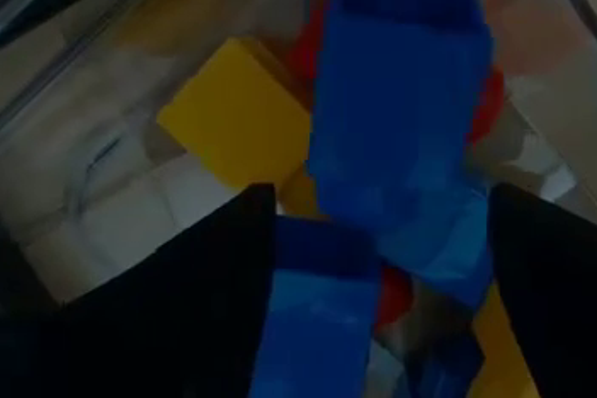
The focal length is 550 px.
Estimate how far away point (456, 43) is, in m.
0.112
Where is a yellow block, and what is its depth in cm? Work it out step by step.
Pixel: (237, 119)
Endpoints: (197, 74), (299, 169)
Span in the image = sqrt((299 - 197)**2 + (169 - 74)**2) = 139 px
Actual span ~ 3.8 cm
Distance from the camera = focal length * actual span / span in the image = 550 * 3.8 / 139 = 15.0 cm
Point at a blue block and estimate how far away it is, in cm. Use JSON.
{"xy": [407, 41], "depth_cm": 11.2}
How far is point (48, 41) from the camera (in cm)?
18.0
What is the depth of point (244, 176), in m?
0.150
